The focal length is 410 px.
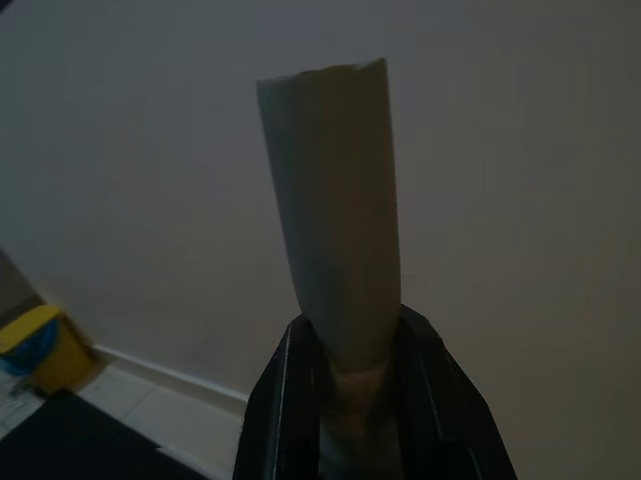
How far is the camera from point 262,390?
7.2 centimetres

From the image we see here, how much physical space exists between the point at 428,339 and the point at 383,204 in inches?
1.15

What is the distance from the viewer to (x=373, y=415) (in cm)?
8.8

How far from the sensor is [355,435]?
8.9cm

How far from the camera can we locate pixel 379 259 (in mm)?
73

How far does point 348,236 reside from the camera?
2.70 inches

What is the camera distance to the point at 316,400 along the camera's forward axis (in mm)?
70

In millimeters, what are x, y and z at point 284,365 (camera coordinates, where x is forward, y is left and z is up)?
(76, 7, -24)

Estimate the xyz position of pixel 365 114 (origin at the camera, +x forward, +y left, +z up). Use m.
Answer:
(0.061, -0.007, 0.018)

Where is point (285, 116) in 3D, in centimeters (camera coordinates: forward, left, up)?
(6.3, 0.5, 1.9)

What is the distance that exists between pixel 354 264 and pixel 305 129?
24mm

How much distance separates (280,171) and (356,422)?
0.187 feet

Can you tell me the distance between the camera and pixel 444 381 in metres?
0.071

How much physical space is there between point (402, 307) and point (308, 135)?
46mm

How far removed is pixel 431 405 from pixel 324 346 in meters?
0.024

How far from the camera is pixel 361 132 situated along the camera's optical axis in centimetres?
6.1

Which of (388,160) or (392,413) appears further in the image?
(392,413)

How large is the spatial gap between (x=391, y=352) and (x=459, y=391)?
1.7cm

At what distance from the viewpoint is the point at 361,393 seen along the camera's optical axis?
8.5 centimetres
